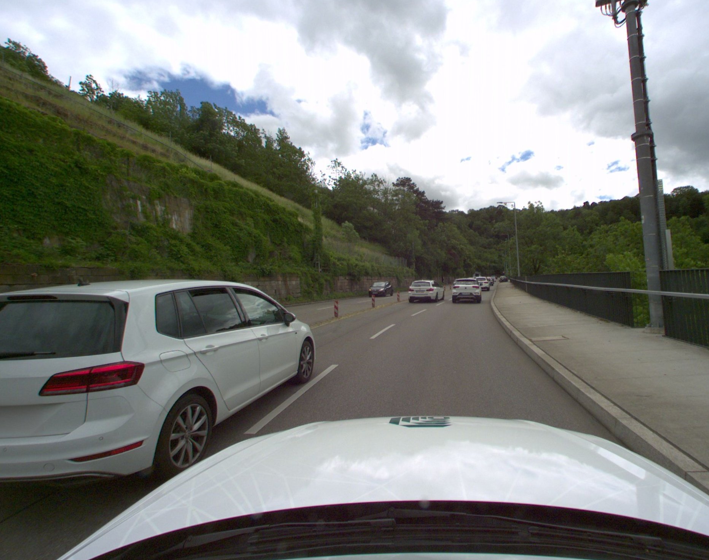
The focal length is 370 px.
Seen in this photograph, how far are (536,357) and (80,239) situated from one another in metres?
15.9

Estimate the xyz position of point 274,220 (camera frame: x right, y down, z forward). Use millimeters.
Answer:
(-5489, -4215, 27701)

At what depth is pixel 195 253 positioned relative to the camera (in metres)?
19.6

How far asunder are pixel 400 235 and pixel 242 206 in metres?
40.8

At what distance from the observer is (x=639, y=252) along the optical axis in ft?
81.1

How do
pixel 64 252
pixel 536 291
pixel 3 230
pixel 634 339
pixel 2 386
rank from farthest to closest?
pixel 536 291, pixel 64 252, pixel 3 230, pixel 634 339, pixel 2 386

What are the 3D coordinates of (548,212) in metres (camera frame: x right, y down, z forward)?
(22.43, -7.69, 39.55)

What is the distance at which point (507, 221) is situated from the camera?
42.8m

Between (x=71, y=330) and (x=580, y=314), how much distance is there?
11.7 m

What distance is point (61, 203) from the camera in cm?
1451

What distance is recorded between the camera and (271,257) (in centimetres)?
2585

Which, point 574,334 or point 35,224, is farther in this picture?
point 35,224

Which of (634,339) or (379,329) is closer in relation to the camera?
(634,339)

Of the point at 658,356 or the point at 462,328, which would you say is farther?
the point at 462,328

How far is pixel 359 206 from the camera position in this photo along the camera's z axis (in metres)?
65.8

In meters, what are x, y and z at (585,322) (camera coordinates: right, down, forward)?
(6.07, 1.11, 8.85)

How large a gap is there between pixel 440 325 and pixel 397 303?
11462 mm

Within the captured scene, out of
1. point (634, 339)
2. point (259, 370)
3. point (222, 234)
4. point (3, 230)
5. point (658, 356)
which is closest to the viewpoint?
point (259, 370)

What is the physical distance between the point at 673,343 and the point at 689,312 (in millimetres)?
626

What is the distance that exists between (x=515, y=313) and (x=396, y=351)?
6841 mm

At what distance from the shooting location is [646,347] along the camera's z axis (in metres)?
5.63

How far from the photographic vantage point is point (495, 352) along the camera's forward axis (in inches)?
281

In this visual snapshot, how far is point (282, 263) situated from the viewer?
26.6 metres
